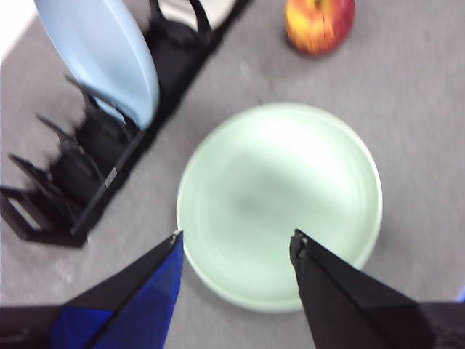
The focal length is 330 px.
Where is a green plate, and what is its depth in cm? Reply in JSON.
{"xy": [283, 167], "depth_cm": 35.0}
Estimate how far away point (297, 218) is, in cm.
32.8
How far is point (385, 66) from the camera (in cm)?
34.5
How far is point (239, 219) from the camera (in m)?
0.35
